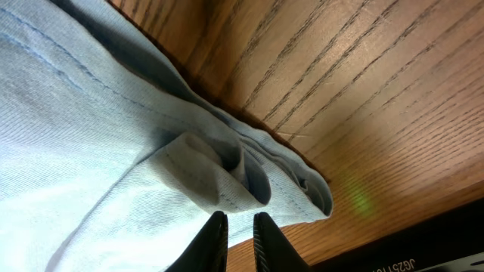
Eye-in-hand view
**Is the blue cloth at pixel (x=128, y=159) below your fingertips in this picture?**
no

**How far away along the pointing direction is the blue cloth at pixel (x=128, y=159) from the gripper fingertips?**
about 0.030 metres

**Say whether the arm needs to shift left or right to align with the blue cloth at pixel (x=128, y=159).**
left

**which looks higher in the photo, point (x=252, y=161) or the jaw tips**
point (x=252, y=161)

